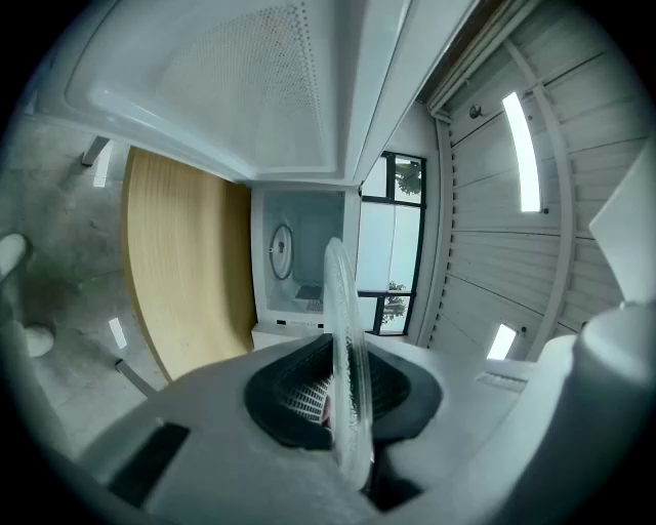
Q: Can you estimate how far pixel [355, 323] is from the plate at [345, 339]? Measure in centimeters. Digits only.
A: 1.2
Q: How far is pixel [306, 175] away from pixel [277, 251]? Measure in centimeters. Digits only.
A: 26.3
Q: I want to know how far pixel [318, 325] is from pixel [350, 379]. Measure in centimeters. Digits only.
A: 28.8
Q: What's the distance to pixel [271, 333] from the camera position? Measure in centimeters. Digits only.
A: 32.8
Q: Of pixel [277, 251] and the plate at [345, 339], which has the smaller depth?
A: plate at [345, 339]
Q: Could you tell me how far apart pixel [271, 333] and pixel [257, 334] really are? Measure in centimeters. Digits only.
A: 3.3
